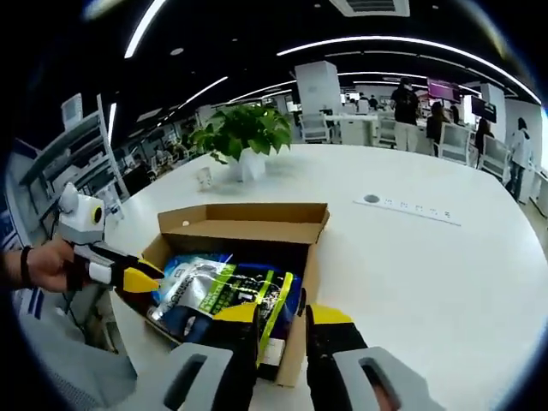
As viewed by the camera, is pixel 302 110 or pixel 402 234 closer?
pixel 402 234

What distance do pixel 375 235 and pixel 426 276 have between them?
0.430 ft

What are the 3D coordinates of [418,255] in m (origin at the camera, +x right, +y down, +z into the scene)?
(0.238, 0.062, 0.247)

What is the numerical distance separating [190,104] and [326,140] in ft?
15.965

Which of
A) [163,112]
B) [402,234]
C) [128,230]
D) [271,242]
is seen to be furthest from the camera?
[163,112]

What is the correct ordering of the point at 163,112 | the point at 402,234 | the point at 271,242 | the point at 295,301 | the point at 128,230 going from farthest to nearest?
1. the point at 163,112
2. the point at 128,230
3. the point at 402,234
4. the point at 271,242
5. the point at 295,301

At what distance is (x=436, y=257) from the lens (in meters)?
0.230

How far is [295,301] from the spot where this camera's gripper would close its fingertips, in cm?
5.1

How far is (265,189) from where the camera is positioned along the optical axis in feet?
1.893

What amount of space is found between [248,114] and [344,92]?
6142 mm

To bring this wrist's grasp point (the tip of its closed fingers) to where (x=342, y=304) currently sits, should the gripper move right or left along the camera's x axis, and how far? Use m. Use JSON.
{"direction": "right", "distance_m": 0.071}

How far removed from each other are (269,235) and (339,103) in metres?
5.598

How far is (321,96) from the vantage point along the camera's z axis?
4.334 m

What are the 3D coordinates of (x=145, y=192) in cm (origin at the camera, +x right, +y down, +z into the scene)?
(-100.1, -20.5, 103.5)

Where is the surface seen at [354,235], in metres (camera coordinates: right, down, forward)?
(0.139, 0.028, 0.328)

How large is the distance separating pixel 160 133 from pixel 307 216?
6.357 m

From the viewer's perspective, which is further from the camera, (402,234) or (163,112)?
(163,112)

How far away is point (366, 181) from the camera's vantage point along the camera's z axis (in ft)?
1.648

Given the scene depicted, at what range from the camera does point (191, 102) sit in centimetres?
457.1

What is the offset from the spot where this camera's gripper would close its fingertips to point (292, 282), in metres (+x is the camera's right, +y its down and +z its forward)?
(0.000, 0.012, 0.061)

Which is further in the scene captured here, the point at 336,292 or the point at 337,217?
the point at 337,217

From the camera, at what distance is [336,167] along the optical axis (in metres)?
0.643

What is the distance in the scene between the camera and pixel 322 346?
6.1 centimetres

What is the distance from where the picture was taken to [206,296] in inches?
7.32

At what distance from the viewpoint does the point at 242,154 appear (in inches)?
23.70

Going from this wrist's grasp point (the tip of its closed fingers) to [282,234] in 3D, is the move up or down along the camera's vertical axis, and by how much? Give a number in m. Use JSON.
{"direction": "up", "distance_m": 0.035}

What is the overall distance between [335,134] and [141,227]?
3.245 m
